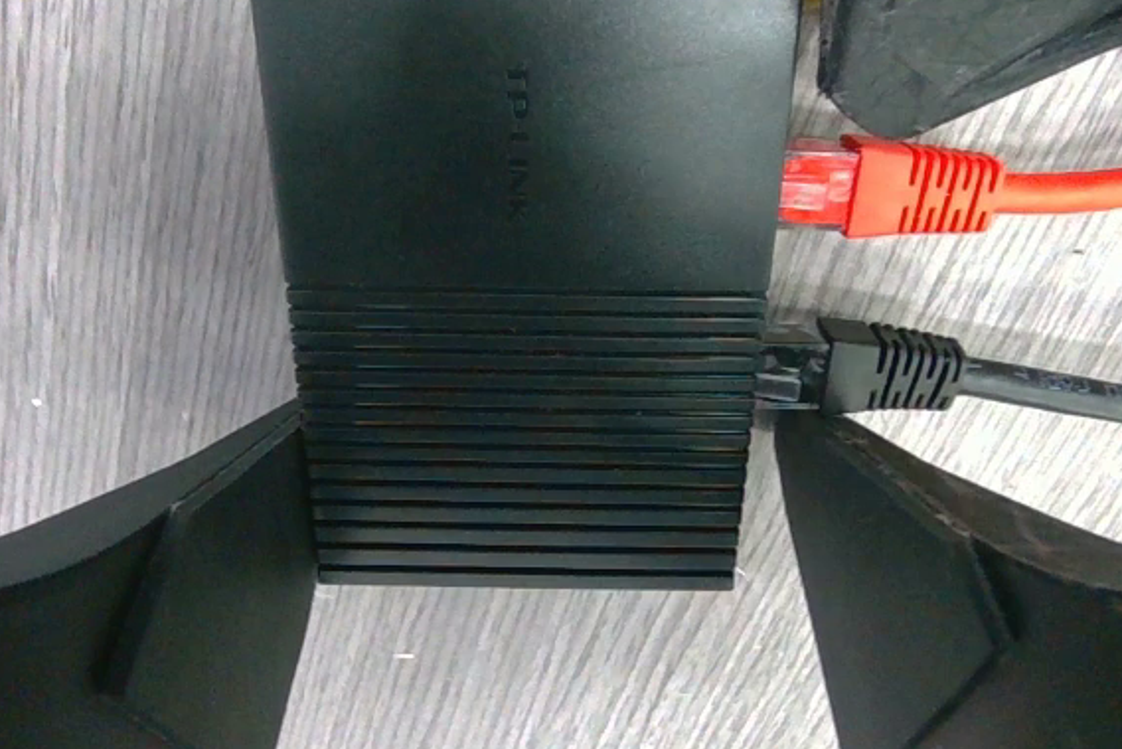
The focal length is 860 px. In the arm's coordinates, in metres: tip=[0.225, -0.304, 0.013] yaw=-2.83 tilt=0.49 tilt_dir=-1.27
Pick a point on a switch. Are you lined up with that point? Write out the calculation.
Switch: pixel (526, 165)
Spot straight below the gripper: (554, 409)
Error right in the picture ≈ -0.003 m
Error up in the picture ≈ 0.049 m
Picture right, in the arm's axes = (cos(yaw), sin(yaw)) = (cos(-2.83), sin(-2.83)) = (-0.952, -0.307)
Picture up, in the arm's axes = (-sin(yaw), cos(yaw)) = (0.307, -0.952)
Move = error right × picture right + error up × picture up = -0.003 × (-0.952, -0.307) + 0.049 × (0.307, -0.952) = (0.018, -0.046) m
New position = tip + move = (0.225, -0.304) + (0.018, -0.046) = (0.243, -0.350) m
Length of the move = √(0.018² + (-0.046)²) = 0.049 m
Lined up (within 0.02 m)? 0.049 ≥ 0.02, so no
